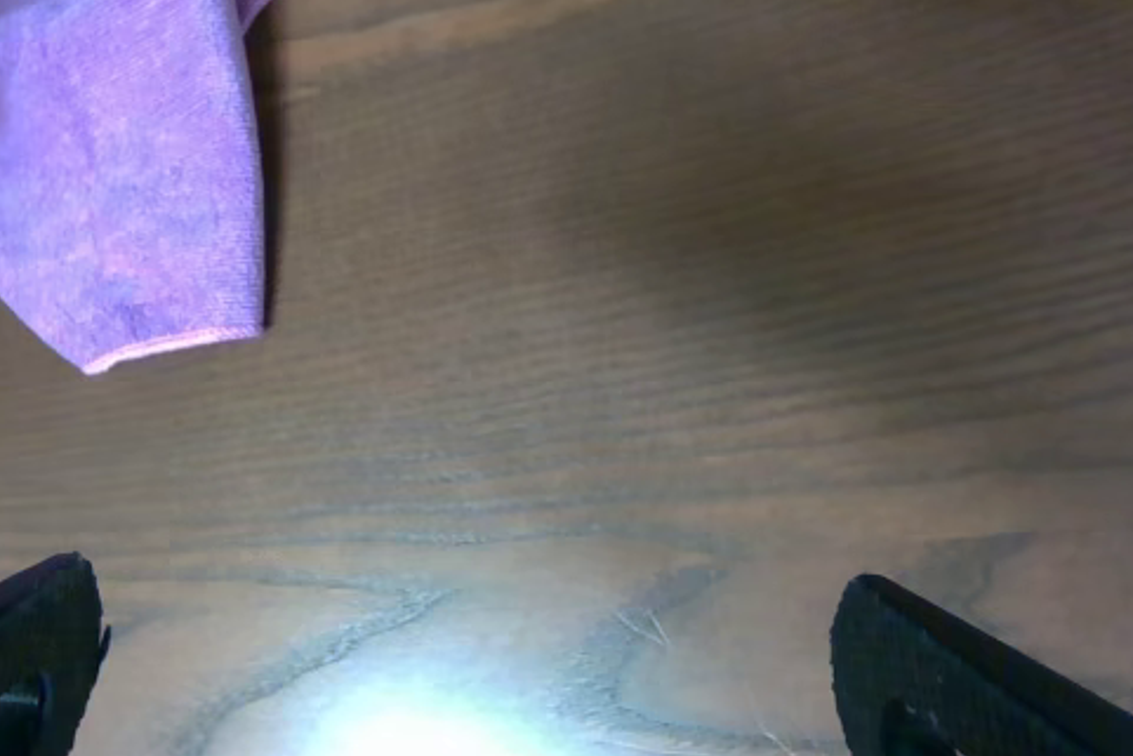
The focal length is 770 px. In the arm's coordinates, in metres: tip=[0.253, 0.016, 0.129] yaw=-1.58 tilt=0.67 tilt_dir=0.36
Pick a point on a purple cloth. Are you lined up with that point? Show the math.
Purple cloth: at (29, 50)
Where the gripper would land, going straight down: (596, 551)
Gap right in the picture: about -0.213 m
Gap up in the picture: about 0.186 m
Picture right, in the arm's axes = (cos(yaw), sin(yaw)) = (cos(-1.58), sin(-1.58)) = (-0.009, -1.000)
Picture up, in the arm's axes = (-sin(yaw), cos(yaw)) = (1.000, -0.009)
Move = gap right * picture right + gap up * picture up = -0.213 * (-0.009, -1.000) + 0.186 * (1.000, -0.009) = (0.188, 0.211) m
New position = tip + move = (0.253, 0.016) + (0.188, 0.211) = (0.441, 0.227) m
Distance to move = sqrt(0.188^2 + 0.211^2) = 0.283 m
Lined up (within 0.02 m)? 0.283 >= 0.02, so no
